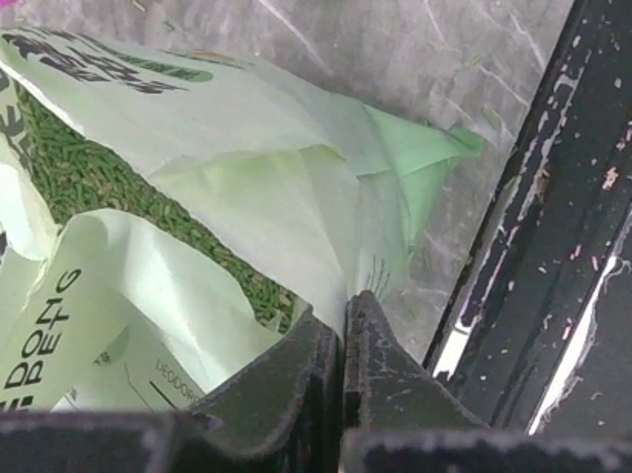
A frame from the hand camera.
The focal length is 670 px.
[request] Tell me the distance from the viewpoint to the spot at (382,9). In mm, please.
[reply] 344 mm
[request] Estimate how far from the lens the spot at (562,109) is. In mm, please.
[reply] 329 mm
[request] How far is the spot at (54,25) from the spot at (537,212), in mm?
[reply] 289 mm
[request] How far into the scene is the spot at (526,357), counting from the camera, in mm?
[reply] 352 mm
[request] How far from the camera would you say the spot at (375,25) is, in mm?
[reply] 346 mm
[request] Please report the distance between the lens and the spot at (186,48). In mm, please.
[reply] 371 mm
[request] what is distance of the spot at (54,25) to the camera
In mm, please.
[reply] 387 mm
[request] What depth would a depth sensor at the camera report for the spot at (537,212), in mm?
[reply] 341 mm
